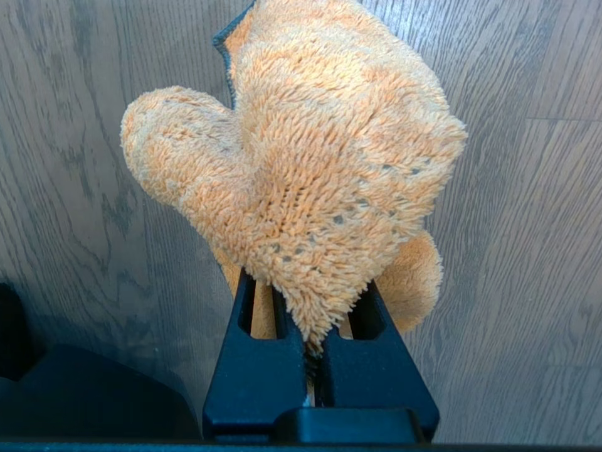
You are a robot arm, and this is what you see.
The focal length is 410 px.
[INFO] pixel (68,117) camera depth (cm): 37.5
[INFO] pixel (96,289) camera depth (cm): 45.8
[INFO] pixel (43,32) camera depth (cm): 34.4
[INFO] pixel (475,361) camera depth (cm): 53.3
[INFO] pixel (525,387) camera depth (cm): 55.6
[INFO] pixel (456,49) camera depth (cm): 37.3
